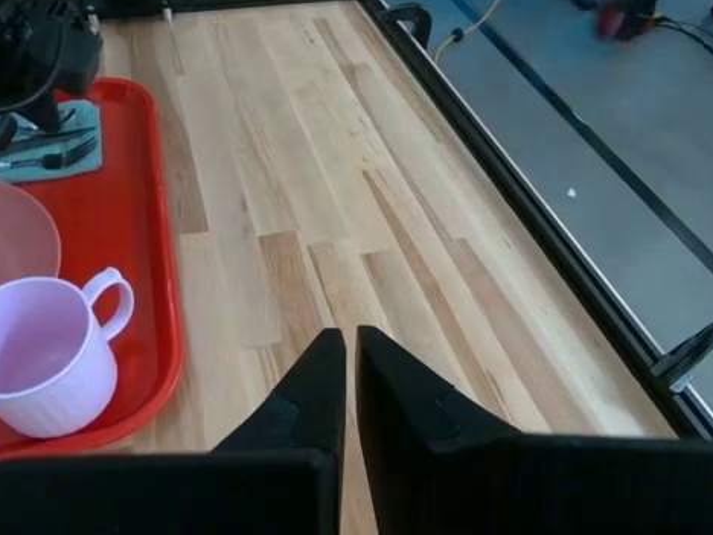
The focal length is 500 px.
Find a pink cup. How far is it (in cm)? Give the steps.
Location: (31, 360)
Edges: (33, 278), (51, 436)
Span in the image = sqrt((51 - 33)^2 + (436 - 278)^2) = 159 px
True span ≈ 10.6 cm
Depth = focal length * true span / span in the image = 500 * 10.6 / 159 = 33.3 cm
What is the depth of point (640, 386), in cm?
40.8
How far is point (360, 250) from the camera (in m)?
0.48
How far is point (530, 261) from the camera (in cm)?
48.6
